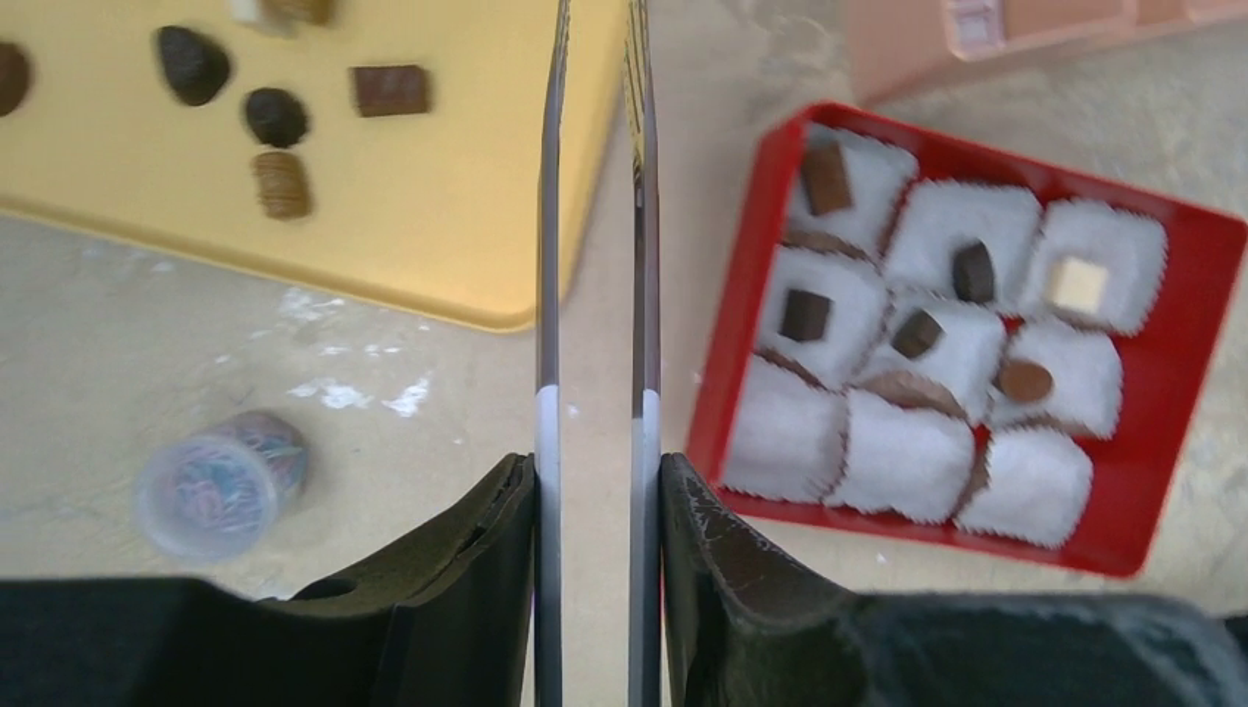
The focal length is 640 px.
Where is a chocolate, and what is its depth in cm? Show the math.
Position in the image: (193, 58)
Endpoints: (168, 81), (210, 39)
Apparent size = √((210 - 168)² + (81 - 39)²) = 59 px
Actual size ≈ 2.7 cm
Distance from the camera = focal length · actual size / apparent size = 640 · 2.7 / 59 = 29.3 cm
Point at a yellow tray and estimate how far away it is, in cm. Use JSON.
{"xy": [127, 162], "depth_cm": 30.4}
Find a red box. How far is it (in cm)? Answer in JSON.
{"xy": [1163, 354], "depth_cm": 34.9}
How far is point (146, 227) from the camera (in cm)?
30.9
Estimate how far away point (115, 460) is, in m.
0.325
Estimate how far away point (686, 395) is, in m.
0.358
